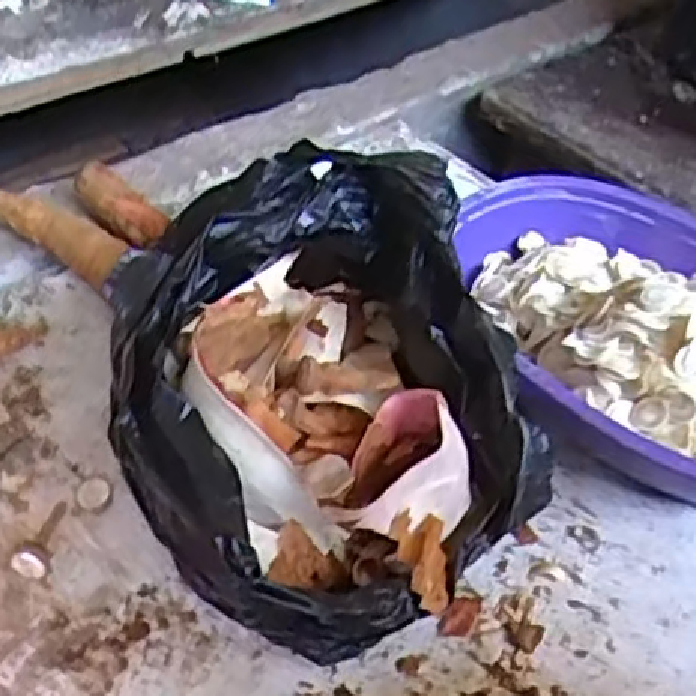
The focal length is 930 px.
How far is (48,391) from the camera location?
2.005 feet

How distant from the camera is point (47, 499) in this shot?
0.552 metres

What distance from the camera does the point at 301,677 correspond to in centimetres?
47.7

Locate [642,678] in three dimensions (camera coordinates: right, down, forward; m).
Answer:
(0.157, 0.176, 0.494)

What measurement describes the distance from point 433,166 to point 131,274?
0.191 meters

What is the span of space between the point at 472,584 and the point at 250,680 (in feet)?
0.445

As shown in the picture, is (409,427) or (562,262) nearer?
(409,427)

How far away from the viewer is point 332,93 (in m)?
0.893

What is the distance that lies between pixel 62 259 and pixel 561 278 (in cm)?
36.0

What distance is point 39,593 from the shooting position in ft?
1.662

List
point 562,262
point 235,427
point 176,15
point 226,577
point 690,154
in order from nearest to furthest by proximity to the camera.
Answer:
1. point 226,577
2. point 235,427
3. point 562,262
4. point 690,154
5. point 176,15

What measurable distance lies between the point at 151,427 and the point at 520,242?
1.144 ft

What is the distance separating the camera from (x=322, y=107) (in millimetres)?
904

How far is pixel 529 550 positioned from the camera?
0.542 metres

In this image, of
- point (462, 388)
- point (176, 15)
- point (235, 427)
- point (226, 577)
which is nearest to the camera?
point (226, 577)

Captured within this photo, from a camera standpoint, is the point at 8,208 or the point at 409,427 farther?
the point at 8,208

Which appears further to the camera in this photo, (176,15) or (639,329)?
(176,15)

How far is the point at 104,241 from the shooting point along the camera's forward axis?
66.9 centimetres

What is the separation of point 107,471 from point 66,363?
0.103m

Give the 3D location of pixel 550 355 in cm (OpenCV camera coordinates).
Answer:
(13.0, 0.5, 60.2)

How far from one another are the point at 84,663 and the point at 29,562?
0.066 m

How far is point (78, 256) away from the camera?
67.8 cm

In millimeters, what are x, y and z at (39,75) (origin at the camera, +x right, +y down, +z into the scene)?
(-273, -241, 831)
